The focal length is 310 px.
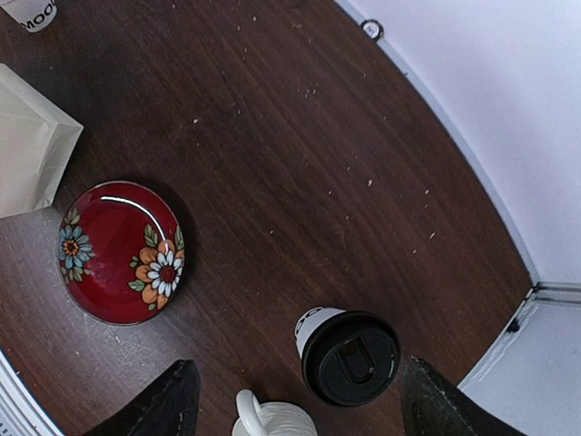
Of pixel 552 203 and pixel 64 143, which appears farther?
pixel 552 203

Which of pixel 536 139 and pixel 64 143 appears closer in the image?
pixel 64 143

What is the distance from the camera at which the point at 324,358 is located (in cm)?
22.0

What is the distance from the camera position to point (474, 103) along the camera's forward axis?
14.68 inches

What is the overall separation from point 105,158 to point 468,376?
0.598 m

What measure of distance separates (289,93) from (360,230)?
19.3 cm

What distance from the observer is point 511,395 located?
336mm

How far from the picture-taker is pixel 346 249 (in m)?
0.360

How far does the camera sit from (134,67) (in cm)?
33.5

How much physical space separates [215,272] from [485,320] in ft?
1.299

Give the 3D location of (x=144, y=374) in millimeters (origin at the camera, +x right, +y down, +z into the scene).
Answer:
(-175, 185, 298)

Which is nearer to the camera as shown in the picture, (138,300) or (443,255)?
(138,300)

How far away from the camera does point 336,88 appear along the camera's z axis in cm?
38.3

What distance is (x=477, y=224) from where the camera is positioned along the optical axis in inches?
15.94

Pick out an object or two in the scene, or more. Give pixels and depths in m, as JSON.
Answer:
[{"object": "lid", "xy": [350, 358], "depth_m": 0.226}]

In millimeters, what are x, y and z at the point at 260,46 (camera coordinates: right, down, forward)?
(-47, -227, 370)

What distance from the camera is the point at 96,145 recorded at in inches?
12.45

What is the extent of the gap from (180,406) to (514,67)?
44.1cm
